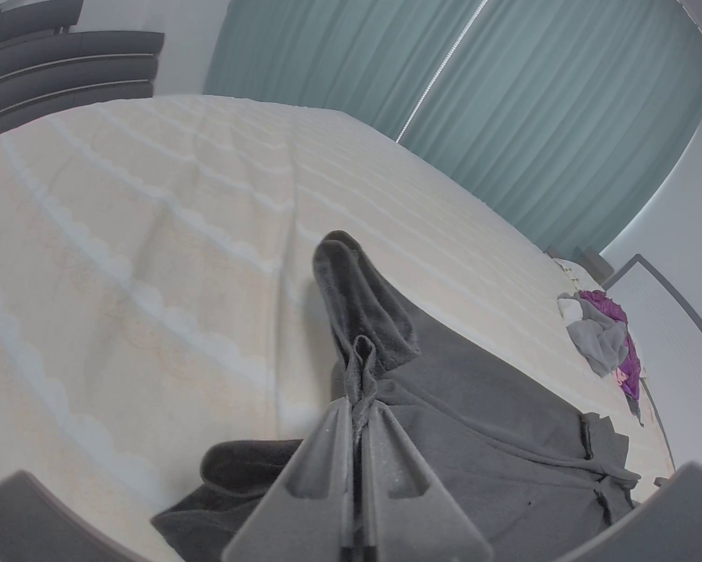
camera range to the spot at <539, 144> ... 1099 millimeters
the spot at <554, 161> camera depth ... 1116 millimeters
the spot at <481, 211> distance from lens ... 870 millimeters
